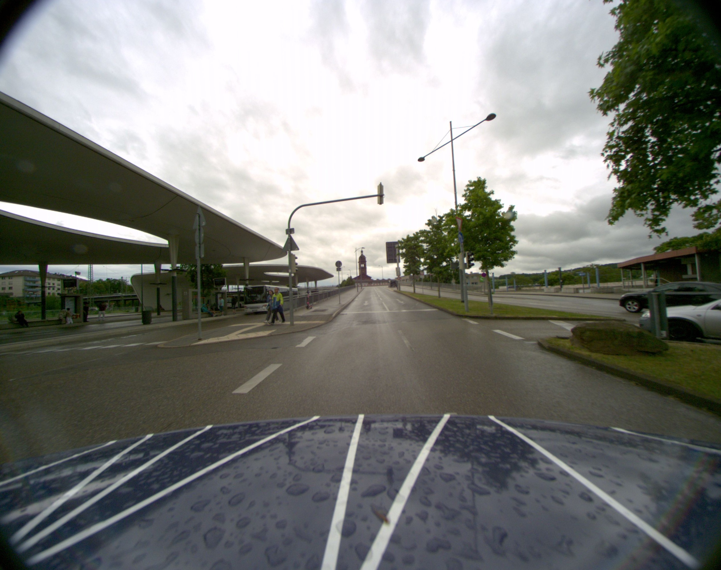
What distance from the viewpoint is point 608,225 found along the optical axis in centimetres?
554

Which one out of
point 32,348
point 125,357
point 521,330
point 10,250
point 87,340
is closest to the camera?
point 125,357

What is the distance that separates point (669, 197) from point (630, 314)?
1301 centimetres

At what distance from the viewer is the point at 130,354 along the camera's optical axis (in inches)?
297

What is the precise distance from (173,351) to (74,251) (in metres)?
26.2

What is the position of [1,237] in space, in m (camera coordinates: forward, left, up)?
(17.78, 25.29, 3.53)

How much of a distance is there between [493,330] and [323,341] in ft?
19.6

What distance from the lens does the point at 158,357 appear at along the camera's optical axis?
6.84 metres

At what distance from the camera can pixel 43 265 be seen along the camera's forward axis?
27.4 metres

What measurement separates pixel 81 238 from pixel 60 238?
3.75 ft

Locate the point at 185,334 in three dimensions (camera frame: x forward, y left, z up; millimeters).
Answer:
(12037, 8409, -2202)

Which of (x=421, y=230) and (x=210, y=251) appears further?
(x=210, y=251)

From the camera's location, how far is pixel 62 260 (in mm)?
26862

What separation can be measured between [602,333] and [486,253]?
10.1 metres

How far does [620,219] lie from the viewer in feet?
17.4

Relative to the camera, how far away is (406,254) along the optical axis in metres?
32.8

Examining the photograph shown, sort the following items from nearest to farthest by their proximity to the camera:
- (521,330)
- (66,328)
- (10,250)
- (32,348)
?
(521,330) → (32,348) → (66,328) → (10,250)

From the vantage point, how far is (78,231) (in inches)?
795

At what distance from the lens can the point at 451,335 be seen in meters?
8.34

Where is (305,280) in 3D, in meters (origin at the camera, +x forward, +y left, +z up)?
(75.48, 16.87, 2.26)

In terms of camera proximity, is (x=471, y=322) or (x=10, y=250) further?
(x=10, y=250)

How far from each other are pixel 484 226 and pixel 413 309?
649 cm

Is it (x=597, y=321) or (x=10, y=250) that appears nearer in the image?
(x=597, y=321)
